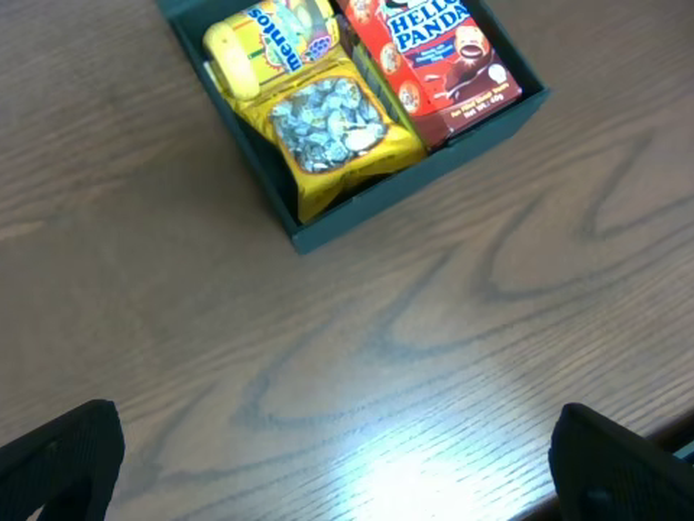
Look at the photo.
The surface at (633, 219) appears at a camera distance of 39 cm.
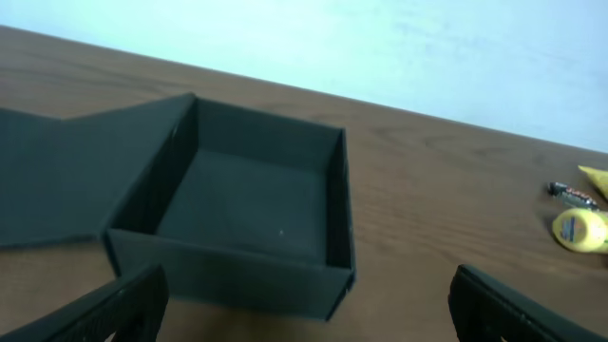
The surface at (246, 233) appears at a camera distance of 32 cm.
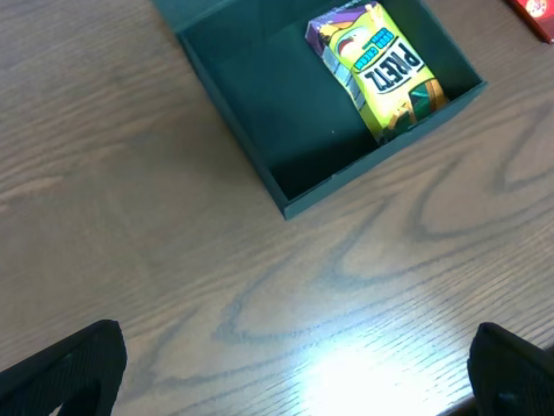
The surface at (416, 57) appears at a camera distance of 35 cm.
